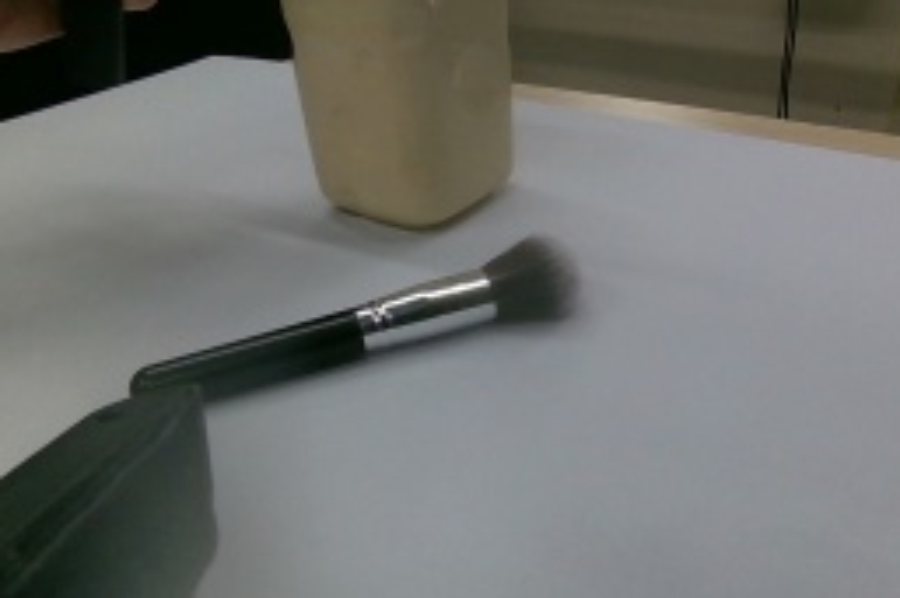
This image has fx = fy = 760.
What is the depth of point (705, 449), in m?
0.230
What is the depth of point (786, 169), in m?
0.400
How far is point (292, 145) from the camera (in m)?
0.474
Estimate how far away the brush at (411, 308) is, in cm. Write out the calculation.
True span ~ 15.8 cm
Endpoints: (137, 372), (571, 271)
Span in pixels = sqrt((571 - 137)**2 + (372 - 271)**2) = 446 px
Depth = focal length * true span / span in pixels = 760 * 15.8 / 446 = 26.9 cm
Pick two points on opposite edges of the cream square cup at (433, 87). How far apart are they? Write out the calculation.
True span ~ 9.7 cm
Endpoints: (298, 97), (508, 83)
Span in pixels = sqrt((508 - 298)**2 + (97 - 83)**2) = 210 px
